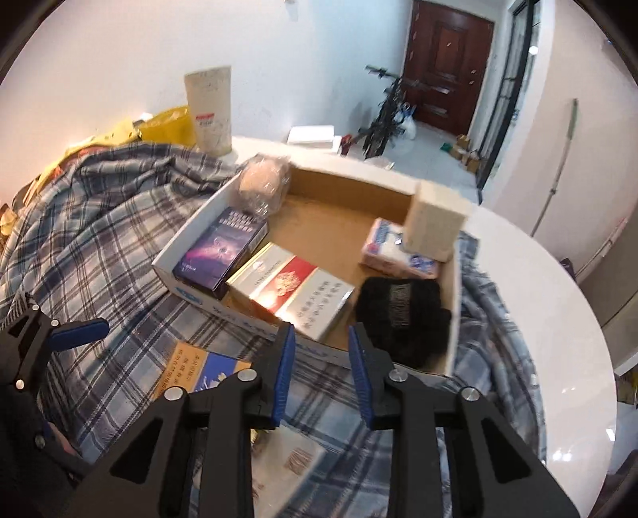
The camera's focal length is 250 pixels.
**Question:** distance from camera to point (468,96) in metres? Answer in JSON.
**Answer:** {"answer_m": 2.412}

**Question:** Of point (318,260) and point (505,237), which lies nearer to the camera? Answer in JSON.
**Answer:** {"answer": "point (318,260)"}

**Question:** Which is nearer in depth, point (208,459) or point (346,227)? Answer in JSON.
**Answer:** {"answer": "point (208,459)"}

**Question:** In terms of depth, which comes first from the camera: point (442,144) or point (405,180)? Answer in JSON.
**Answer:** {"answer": "point (405,180)"}

